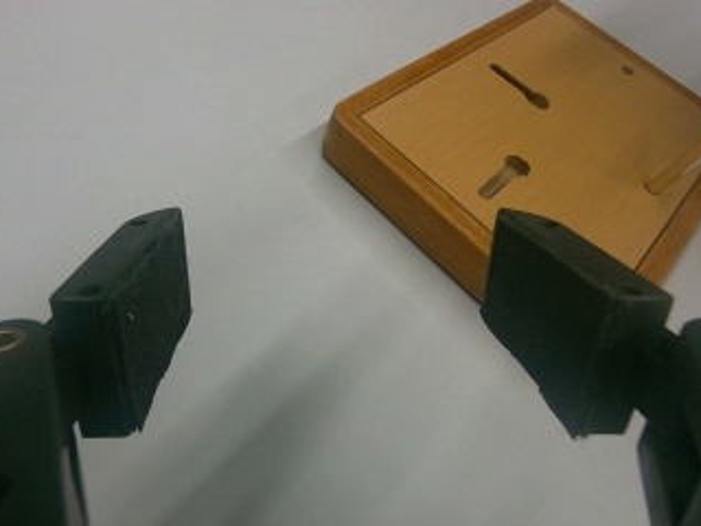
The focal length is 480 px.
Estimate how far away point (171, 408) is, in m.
0.13
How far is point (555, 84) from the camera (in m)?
0.21
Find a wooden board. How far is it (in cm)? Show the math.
Pixel: (426, 132)
Opposite edges: (404, 71), (675, 257)
Size in pixels = √((675 − 404)² + (257 − 71)²) = 329 px
Actual size ≈ 12.4 cm
Distance = focal length × actual size / size in pixels = 480 × 12.4 / 329 = 18.1 cm
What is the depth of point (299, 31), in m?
0.23
